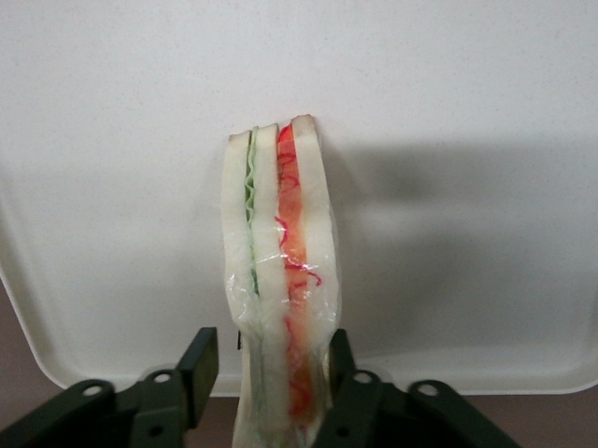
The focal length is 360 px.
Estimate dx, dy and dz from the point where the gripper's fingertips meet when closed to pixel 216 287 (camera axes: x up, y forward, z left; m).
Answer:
(0.016, 0.065, 0.042)

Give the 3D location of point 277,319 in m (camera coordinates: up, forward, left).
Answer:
(-0.036, 0.142, 0.010)

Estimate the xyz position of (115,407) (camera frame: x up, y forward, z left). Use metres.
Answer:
(-0.053, 0.107, 0.055)

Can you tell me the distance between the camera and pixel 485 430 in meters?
0.090

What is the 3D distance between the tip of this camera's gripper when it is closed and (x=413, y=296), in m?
0.098

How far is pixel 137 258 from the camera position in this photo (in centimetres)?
22.6

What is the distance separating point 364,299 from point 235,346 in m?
0.093

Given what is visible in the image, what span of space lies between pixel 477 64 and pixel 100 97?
0.631ft

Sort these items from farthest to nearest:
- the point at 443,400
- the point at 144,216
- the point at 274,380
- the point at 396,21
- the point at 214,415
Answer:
the point at 214,415 > the point at 144,216 > the point at 396,21 > the point at 274,380 > the point at 443,400

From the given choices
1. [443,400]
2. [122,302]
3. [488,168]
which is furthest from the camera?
[122,302]

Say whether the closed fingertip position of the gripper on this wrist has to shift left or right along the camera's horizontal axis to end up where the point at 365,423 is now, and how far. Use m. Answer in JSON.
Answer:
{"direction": "right", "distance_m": 0.028}

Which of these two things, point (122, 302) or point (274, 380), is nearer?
point (274, 380)

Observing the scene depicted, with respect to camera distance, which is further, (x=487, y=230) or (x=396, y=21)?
(x=487, y=230)

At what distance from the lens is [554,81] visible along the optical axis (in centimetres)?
17.2

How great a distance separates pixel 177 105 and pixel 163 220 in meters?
0.067

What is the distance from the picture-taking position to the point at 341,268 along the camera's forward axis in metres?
0.216

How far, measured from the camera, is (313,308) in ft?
0.466

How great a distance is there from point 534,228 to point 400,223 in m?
0.073

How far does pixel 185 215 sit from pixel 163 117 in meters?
0.056

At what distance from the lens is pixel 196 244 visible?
0.219 meters

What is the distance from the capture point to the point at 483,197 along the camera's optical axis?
195mm

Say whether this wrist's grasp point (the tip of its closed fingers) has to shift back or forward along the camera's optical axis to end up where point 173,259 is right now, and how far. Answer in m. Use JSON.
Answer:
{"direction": "forward", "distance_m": 0.060}

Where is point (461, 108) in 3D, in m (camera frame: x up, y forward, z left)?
(0.060, 0.180, -0.080)

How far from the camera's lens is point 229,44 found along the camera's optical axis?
0.177 meters

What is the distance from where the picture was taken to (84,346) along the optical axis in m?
0.254

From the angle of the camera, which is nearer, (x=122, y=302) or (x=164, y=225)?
(x=164, y=225)

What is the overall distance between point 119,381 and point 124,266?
9.6 centimetres
